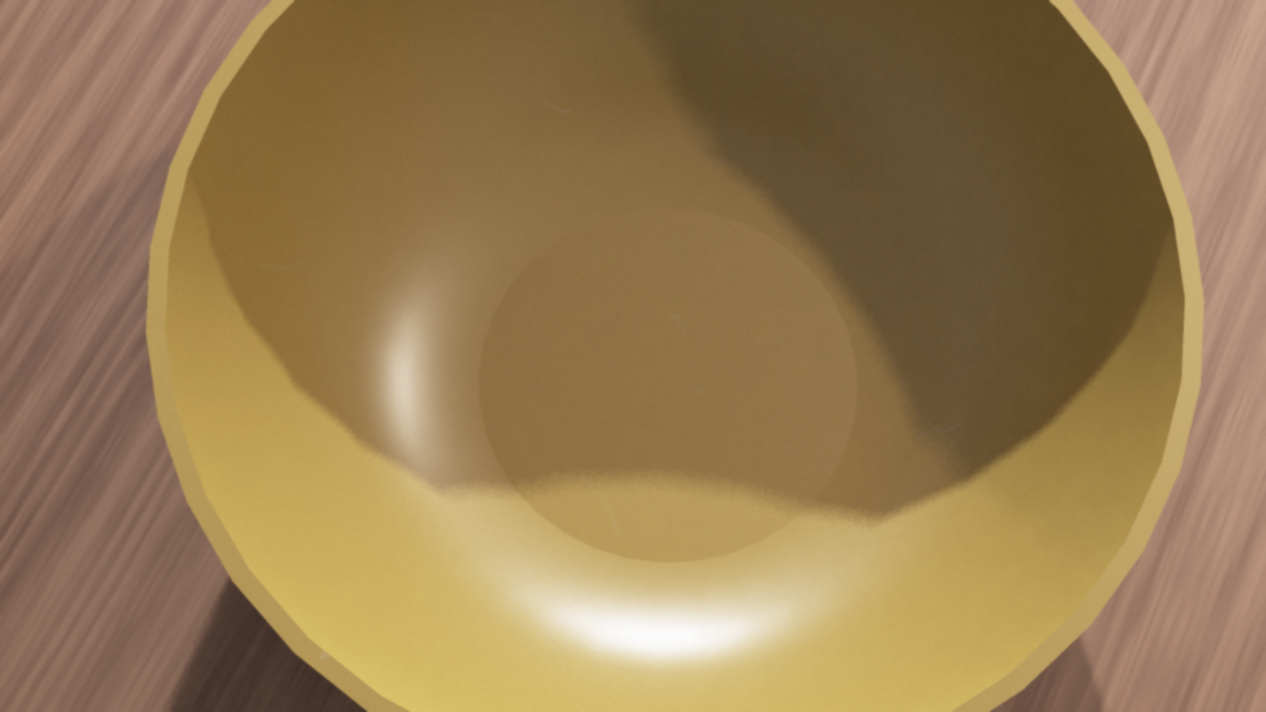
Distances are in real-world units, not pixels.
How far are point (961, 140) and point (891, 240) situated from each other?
0.074ft

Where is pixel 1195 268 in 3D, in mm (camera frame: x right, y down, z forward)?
(90, -14, 336)

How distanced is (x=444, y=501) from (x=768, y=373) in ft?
0.205

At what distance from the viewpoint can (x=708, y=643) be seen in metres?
0.356

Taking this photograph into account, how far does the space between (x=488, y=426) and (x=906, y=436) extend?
0.244ft

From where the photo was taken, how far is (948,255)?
14.94 inches

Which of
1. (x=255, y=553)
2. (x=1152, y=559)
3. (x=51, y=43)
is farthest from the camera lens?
(x=51, y=43)

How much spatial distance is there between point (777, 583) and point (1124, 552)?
0.222 feet

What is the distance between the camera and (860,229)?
0.388m

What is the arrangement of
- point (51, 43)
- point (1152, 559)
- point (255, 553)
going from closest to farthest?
point (255, 553) → point (1152, 559) → point (51, 43)

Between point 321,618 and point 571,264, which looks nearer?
point 321,618

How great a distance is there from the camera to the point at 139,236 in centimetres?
39.2

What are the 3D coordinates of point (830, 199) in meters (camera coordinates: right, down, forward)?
(0.037, -0.029, 0.390)

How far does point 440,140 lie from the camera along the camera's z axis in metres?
0.383

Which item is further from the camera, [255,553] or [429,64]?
[429,64]

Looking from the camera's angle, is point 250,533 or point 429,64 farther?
point 429,64

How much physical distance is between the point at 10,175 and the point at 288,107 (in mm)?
69

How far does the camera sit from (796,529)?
368mm

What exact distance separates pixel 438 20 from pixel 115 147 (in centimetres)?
7.1

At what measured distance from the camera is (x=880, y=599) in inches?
13.99

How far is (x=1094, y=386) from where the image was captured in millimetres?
351

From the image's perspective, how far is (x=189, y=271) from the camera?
1.118 feet

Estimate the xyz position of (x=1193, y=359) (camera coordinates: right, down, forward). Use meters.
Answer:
(0.088, 0.001, 0.330)
